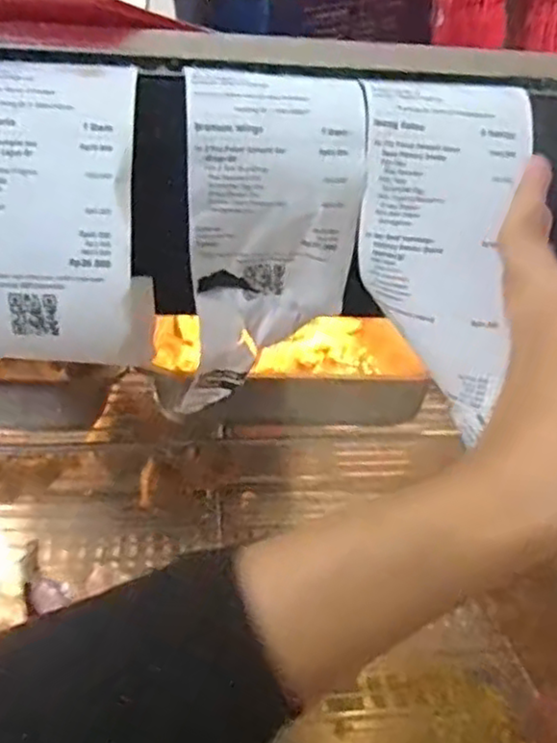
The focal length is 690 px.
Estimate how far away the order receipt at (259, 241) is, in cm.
33.4
